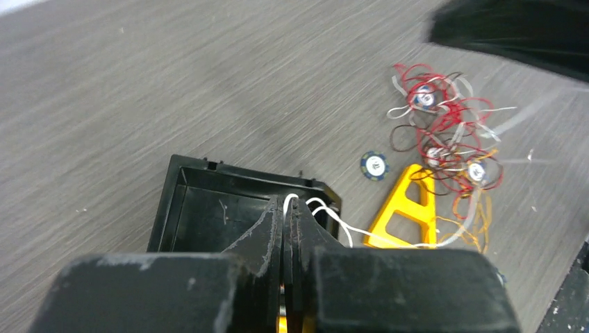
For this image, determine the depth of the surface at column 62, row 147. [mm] That's 303 mm.
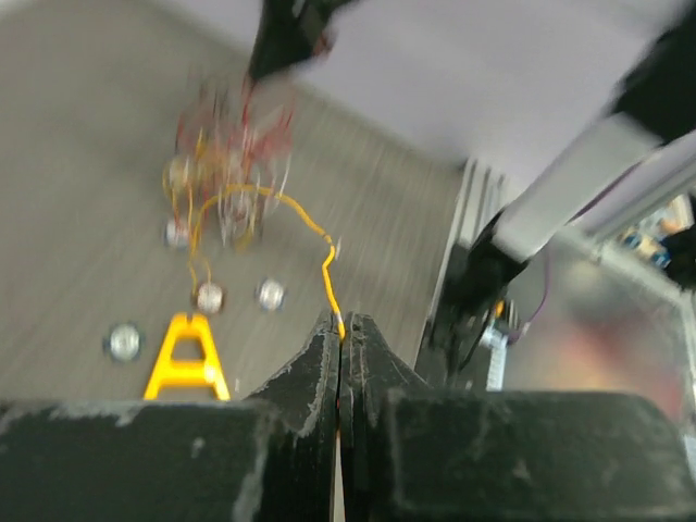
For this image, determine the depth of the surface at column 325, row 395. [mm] That's 81 mm.
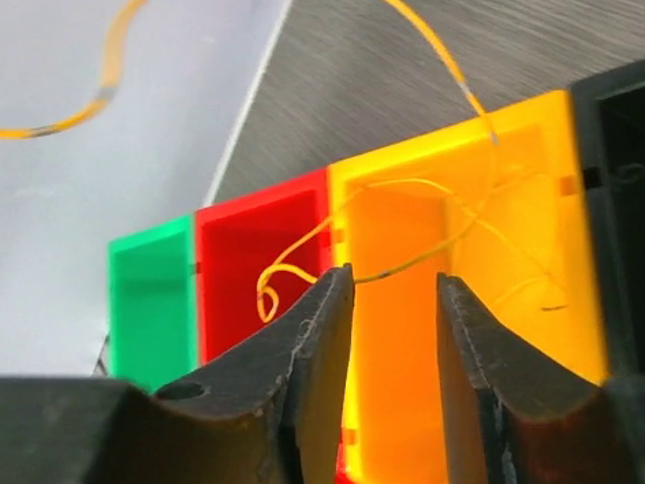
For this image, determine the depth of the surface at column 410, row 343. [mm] That's 286 mm.
